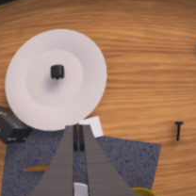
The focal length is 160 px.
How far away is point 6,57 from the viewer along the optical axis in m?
0.386

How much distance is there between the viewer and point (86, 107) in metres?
0.331

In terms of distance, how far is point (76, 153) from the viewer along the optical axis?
32.7 cm

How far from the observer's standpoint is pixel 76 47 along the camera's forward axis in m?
0.366

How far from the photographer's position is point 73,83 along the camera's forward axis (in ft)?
1.163

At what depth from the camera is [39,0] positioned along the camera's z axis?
0.423m

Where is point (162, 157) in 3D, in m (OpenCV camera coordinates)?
(0.142, 0.128, 0.316)

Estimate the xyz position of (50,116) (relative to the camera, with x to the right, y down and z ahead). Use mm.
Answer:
(-102, 40, 335)

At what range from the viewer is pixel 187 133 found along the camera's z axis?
1.060ft

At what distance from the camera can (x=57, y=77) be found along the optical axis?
34.5 centimetres

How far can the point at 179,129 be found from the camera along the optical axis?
12.37 inches

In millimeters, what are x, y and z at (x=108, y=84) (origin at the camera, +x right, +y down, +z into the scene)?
(24, -30, 355)
